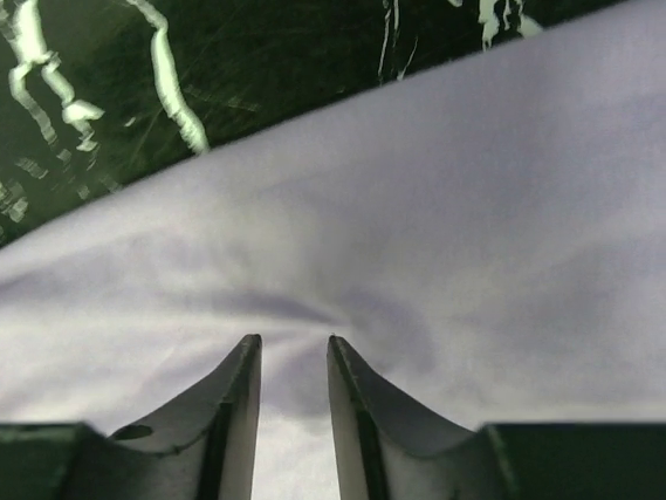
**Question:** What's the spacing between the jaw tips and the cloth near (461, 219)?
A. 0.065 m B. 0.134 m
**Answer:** A

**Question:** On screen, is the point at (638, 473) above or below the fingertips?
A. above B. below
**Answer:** B

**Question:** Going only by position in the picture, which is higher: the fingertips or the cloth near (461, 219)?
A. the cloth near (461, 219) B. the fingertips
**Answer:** A

